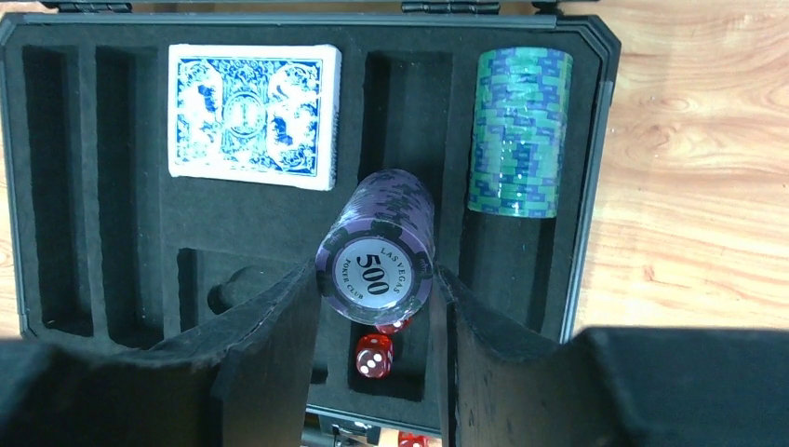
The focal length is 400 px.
Q: Tell me how wide the red die at (373, 346) is.
A: 19 millimeters
Q: Which of the two, the case at (149, 249) or the purple chip roll at (376, 250), is further from the camera?
[a] the case
[b] the purple chip roll
A: a
Q: I'm wondering how far the red die at (373, 346) is from the purple chip roll at (376, 250).
[a] 49 millimeters
[b] 23 millimeters
[c] 104 millimeters
[d] 11 millimeters
A: c
